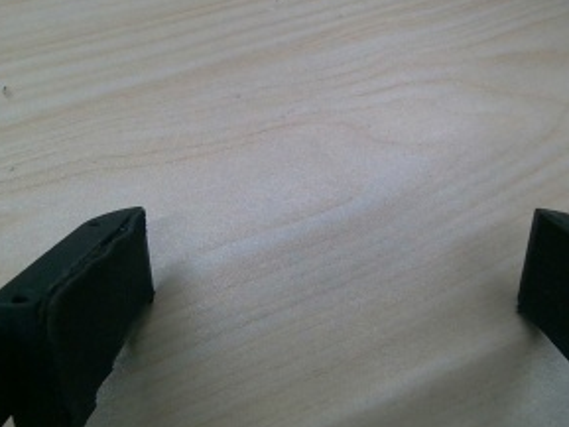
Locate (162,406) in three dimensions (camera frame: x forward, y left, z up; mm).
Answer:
(90, 25, -40)

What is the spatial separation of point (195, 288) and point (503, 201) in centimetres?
8.0

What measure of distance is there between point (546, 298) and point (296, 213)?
5.8 cm

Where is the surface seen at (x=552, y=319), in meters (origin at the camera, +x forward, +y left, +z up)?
(0.076, -0.049, -0.019)

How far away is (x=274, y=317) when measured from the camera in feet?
0.32

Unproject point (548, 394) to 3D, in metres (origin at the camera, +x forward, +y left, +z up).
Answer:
(0.088, -0.055, -0.038)

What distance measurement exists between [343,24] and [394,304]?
94 millimetres

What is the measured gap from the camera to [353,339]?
0.310 feet

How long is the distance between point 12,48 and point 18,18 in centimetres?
1.4

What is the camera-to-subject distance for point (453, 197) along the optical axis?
0.11 m

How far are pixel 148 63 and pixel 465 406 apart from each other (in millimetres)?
128

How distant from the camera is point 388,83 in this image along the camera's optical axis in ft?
0.42

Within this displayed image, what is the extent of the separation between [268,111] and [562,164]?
0.270ft

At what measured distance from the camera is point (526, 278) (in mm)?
90

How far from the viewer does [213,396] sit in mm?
90

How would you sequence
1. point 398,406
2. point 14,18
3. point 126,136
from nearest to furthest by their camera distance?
point 398,406 → point 126,136 → point 14,18

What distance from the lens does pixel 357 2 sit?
5.71 inches

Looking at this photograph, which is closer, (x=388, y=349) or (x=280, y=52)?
(x=388, y=349)

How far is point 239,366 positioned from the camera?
93mm

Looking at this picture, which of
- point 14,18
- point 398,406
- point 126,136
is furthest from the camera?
point 14,18

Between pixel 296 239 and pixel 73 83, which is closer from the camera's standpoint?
pixel 296 239

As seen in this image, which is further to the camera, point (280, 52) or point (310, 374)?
point (280, 52)

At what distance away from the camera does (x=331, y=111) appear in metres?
0.12
